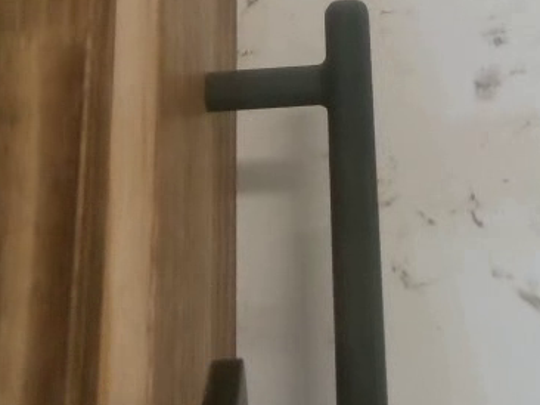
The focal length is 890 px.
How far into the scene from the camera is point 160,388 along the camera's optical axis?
0.224 metres

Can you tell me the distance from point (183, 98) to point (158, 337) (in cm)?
7.9

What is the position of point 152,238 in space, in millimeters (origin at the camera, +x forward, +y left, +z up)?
(228, 30, -9)

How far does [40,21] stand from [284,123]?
14.6 cm

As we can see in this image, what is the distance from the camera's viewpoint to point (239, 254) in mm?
347

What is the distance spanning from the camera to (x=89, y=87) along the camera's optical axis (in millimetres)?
228

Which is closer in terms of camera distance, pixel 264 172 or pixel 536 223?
pixel 536 223

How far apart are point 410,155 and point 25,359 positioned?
0.621 feet

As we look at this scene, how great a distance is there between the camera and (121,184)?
8.87 inches

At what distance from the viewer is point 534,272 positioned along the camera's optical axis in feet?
1.068

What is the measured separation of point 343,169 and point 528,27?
0.128 m

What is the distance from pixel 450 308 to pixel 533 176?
60 mm

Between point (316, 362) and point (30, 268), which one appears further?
point (316, 362)

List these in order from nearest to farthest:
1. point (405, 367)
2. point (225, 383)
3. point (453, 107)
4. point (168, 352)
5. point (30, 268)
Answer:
point (225, 383) < point (30, 268) < point (168, 352) < point (405, 367) < point (453, 107)

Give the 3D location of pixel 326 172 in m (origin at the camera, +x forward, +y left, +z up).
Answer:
(0.354, -0.023, 0.012)

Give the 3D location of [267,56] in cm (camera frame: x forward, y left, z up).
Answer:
(37.4, 0.1, 6.1)

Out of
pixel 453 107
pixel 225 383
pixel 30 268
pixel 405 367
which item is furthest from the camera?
pixel 453 107

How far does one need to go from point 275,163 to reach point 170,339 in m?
0.135

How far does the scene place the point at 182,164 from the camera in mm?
262

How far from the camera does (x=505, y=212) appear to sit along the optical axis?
0.335 meters

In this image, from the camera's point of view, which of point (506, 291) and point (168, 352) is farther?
point (506, 291)

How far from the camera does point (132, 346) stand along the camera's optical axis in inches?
8.50

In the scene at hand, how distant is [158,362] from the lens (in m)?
0.224
